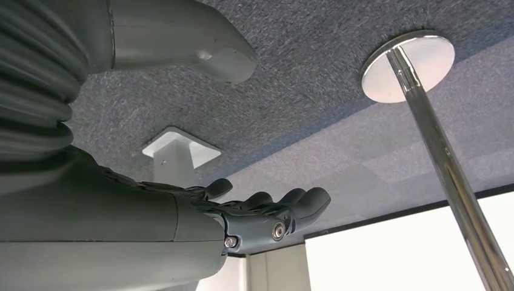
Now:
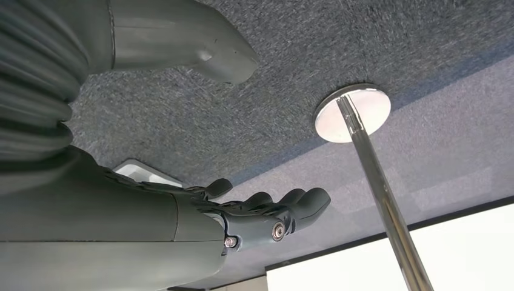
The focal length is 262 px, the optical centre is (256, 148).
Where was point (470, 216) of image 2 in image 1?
out of view
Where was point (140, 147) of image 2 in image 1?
[179, 114]
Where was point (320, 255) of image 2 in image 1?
[361, 225]
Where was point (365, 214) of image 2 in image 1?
[412, 184]
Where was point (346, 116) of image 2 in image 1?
[398, 71]
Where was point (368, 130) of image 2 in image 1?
[425, 86]
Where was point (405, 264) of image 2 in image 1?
[471, 235]
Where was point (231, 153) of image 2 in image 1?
[269, 118]
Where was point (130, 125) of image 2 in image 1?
[168, 91]
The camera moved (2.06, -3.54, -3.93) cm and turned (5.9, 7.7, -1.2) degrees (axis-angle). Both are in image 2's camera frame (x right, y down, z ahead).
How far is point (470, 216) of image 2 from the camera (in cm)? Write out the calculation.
Same point in image 1: out of view, so can't triangulate
Depth by eye: about 198.3 cm
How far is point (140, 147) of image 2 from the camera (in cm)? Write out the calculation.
Same point in image 1: (179, 114)
Lens distortion: small
With the camera's turn undone = (179, 114) rotated by (-5.9, -7.7, 1.2) degrees = (140, 138)
Parallax in y = 138 - 147 = -9 px, too small to triangulate
Depth by eye: about 104.8 cm
